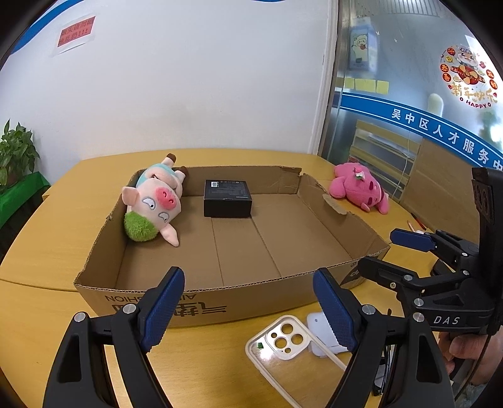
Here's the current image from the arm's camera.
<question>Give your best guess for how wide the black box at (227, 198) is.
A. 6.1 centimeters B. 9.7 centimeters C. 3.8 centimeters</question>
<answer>B.</answer>
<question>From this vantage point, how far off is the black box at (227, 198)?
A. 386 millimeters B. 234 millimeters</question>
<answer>A.</answer>
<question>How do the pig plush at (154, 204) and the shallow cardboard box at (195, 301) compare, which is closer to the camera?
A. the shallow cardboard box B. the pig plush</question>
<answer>A.</answer>
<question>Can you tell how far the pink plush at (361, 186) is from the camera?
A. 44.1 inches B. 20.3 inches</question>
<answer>B.</answer>
